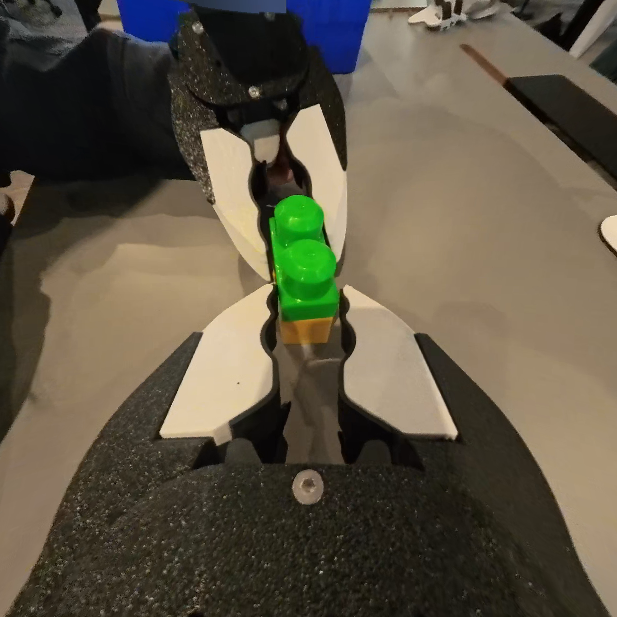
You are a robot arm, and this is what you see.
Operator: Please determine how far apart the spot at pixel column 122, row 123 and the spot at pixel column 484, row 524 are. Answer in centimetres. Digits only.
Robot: 32.1
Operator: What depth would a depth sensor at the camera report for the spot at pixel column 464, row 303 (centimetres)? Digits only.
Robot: 20.4
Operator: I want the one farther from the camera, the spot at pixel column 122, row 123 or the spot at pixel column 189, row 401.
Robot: spot at pixel column 122, row 123
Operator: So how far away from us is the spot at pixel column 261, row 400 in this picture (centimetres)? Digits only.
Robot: 6.9
